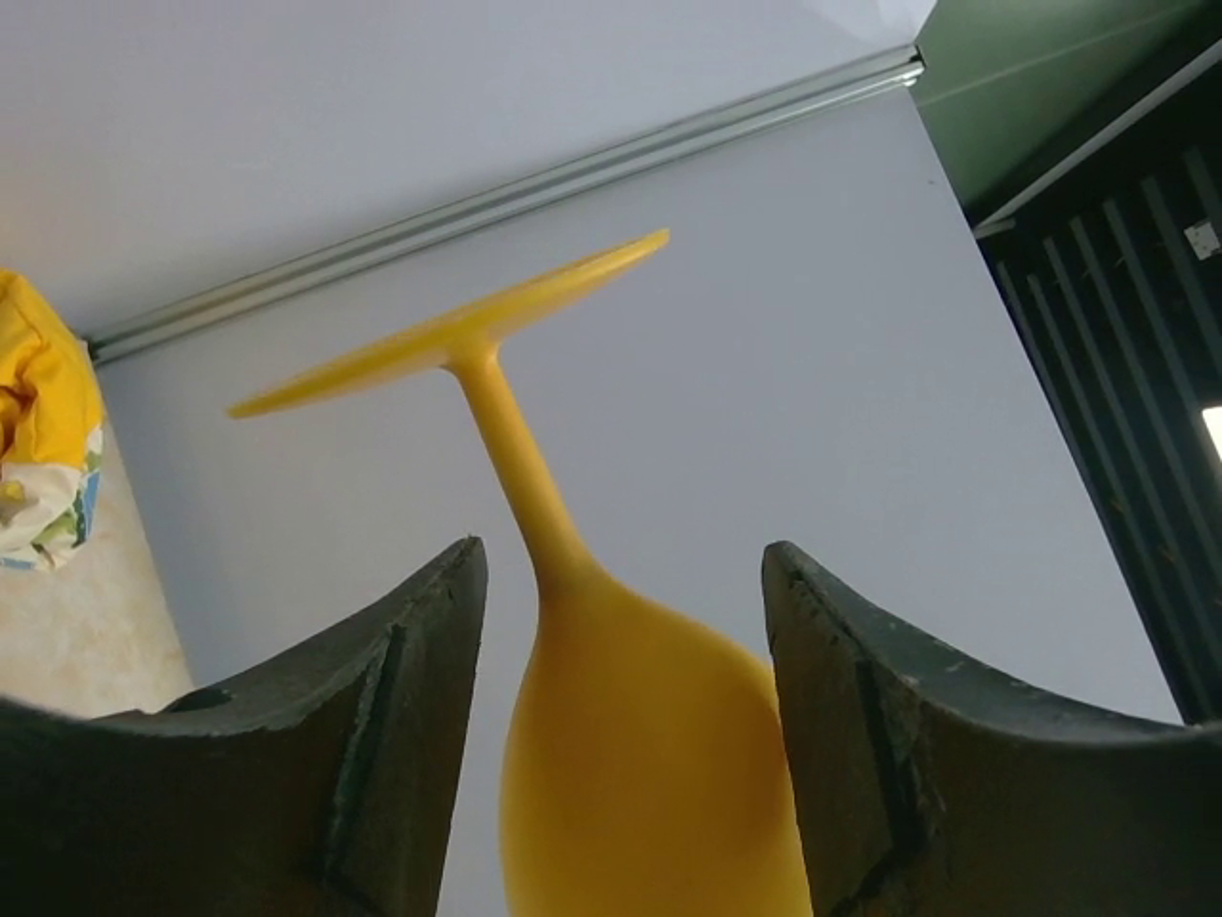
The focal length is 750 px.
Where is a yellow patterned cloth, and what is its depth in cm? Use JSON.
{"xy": [48, 386], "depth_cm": 52.3}
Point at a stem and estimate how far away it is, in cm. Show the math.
Position in the image: (558, 553)
Edge pixels: (473, 350), (570, 585)
Apparent size = sqrt((570 - 473)^2 + (585 - 350)^2) = 254 px
Real size: about 4.3 cm
Depth = focal length * real size / apparent size = 750 * 4.3 / 254 = 12.7 cm
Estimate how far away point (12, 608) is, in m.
0.55
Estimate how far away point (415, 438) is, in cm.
80.8
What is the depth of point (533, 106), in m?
0.69
